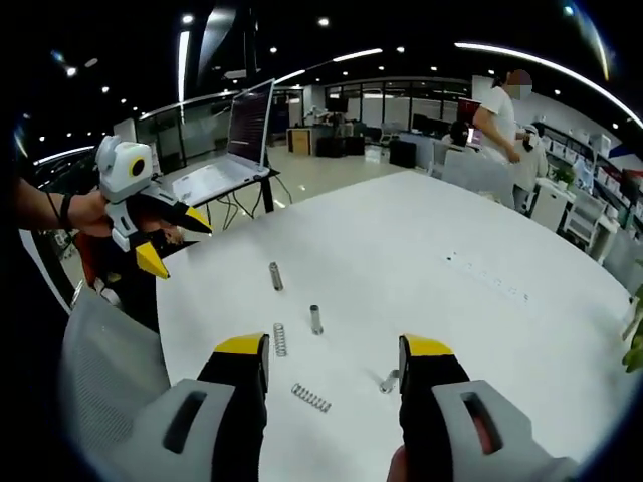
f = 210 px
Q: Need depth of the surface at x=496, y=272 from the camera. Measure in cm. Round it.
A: 38 centimetres
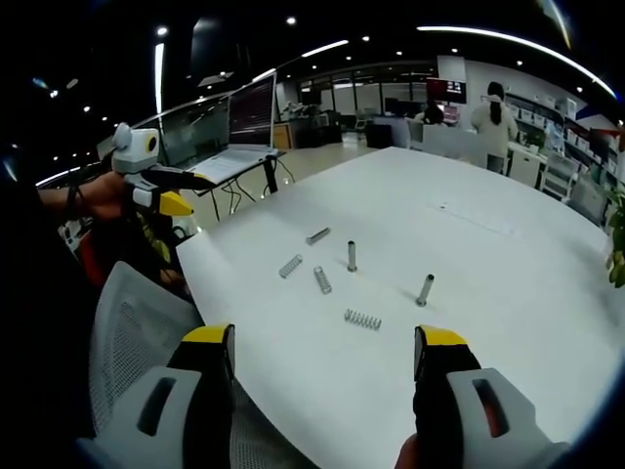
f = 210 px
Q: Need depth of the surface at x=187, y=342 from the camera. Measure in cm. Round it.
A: 6 centimetres
